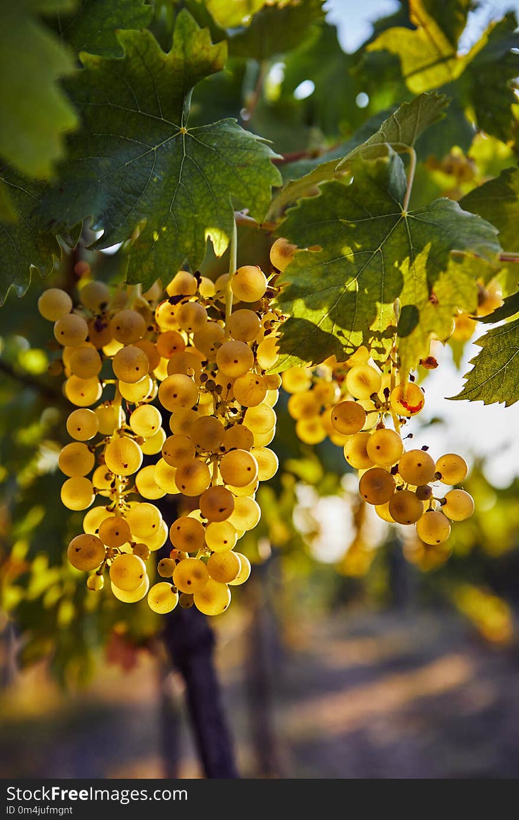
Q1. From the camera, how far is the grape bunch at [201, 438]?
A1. ~42.3cm

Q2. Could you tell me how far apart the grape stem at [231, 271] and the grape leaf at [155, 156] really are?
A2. ~6.9cm

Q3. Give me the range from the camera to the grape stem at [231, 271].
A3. ~45.4cm

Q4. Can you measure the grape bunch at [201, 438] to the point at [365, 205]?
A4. ~13.2cm

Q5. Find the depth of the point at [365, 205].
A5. ~43.7cm

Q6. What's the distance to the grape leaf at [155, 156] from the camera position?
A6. ~46.1cm

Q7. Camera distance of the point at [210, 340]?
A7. ~44.1cm

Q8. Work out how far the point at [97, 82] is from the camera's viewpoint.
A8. ~44.9cm

